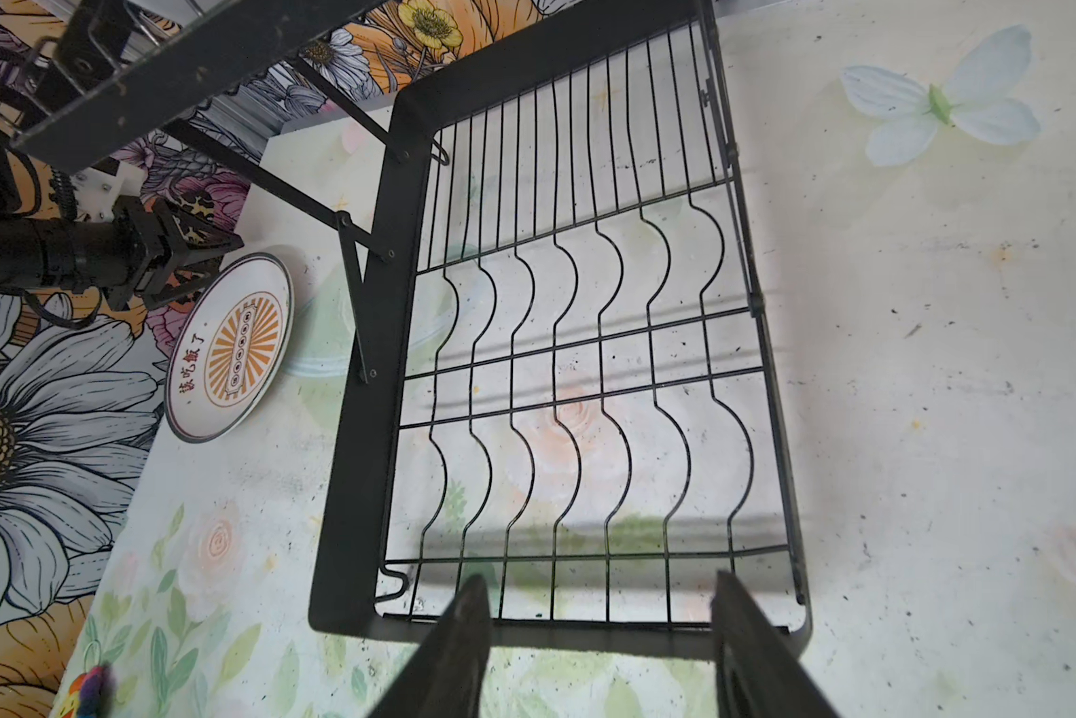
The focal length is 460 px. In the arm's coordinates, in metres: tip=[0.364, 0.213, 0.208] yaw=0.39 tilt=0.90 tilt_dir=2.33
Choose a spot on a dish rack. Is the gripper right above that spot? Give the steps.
Dish rack: pixel (346, 506)
Going straight down, the gripper lands at: (730, 546)
Gap right in the image: about -0.241 m
Gap up in the image: about 0.022 m
Image right, in the arm's axes = (cos(yaw), sin(yaw)) = (cos(0.39), sin(0.39)) = (0.925, 0.380)
Image up, in the arm's axes = (-sin(yaw), cos(yaw)) = (-0.380, 0.925)
Move = gap right * image right + gap up * image up = -0.241 * (0.925, 0.380) + 0.022 * (-0.380, 0.925) = (-0.231, -0.071) m
Goal = tip + move = (0.364, 0.213) + (-0.231, -0.071) = (0.133, 0.142) m
Distance to move = sqrt((-0.231)^2 + (-0.071)^2) = 0.242 m
Lined up (within 0.02 m)? 0.242 >= 0.02, so no
